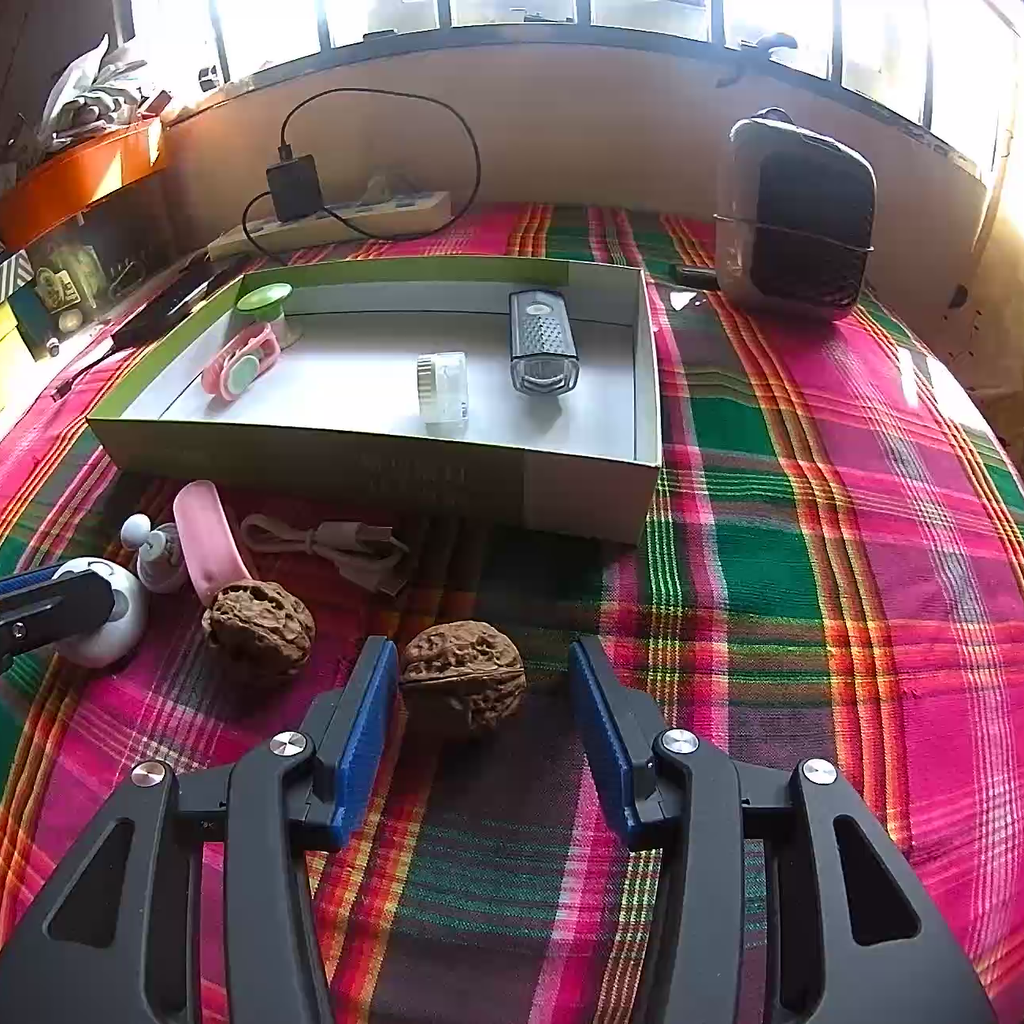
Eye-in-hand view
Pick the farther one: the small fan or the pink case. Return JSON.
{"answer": "small fan"}
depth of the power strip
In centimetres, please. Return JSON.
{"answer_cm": 37.4}
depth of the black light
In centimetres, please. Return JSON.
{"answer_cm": 18.5}
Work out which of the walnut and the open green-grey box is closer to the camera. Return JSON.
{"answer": "walnut"}
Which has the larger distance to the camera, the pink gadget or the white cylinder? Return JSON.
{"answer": "pink gadget"}
